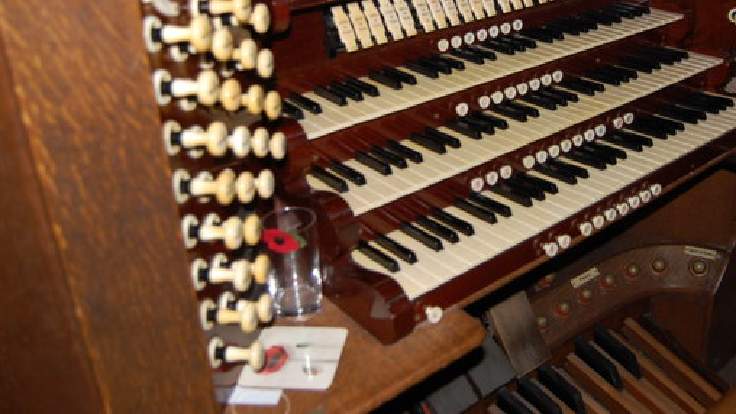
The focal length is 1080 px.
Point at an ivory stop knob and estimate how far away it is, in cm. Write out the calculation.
Location: (186, 87)
Edge pixels: (154, 84), (218, 89)
Apparent size = sqrt((218 - 154)^2 + (89 - 84)^2) = 64 px
Real size ≈ 8.1 cm
Depth = focal length * real size / apparent size = 1080 * 8.1 / 64 = 136.7 cm
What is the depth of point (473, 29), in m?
2.087
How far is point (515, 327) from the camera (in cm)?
224.4
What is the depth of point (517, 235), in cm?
181.9
